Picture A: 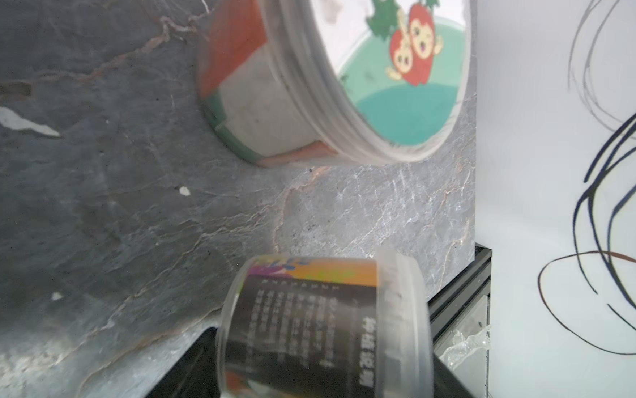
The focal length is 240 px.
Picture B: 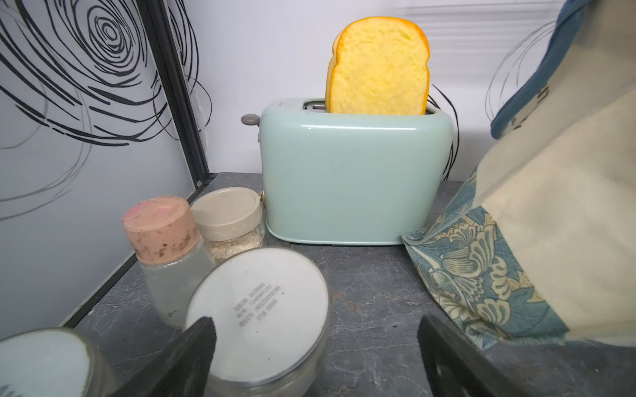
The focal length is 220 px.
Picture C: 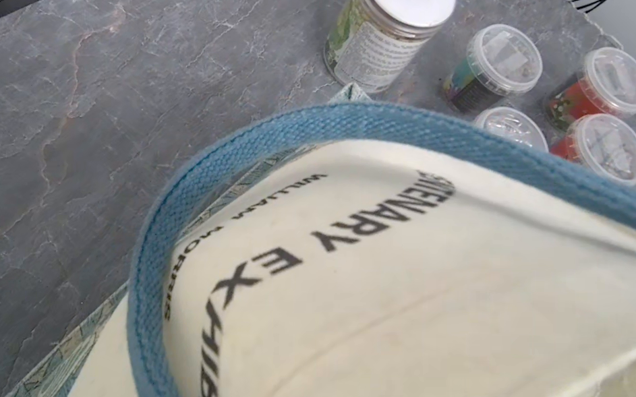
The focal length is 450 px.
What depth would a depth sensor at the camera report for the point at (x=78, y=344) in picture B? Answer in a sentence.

The point at (x=78, y=344) in picture B is at a depth of 114 mm.

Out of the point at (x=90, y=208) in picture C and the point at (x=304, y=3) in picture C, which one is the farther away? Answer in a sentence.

From the camera's viewpoint, the farther of the point at (x=90, y=208) in picture C and the point at (x=304, y=3) in picture C is the point at (x=304, y=3) in picture C.

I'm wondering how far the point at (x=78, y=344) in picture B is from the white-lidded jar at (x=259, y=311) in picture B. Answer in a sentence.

The distance separating the white-lidded jar at (x=259, y=311) in picture B and the point at (x=78, y=344) in picture B is roughly 91 mm.

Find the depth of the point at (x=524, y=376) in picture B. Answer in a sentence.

The range from the camera to the point at (x=524, y=376) in picture B is 187 mm.

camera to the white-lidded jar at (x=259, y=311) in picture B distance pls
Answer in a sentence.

The distance between the lens and the white-lidded jar at (x=259, y=311) in picture B is 128 mm.

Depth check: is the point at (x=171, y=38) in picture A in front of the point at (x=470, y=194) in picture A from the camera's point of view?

yes

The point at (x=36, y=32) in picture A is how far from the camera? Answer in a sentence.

Seen from the camera, the point at (x=36, y=32) in picture A lies at a depth of 80 mm.

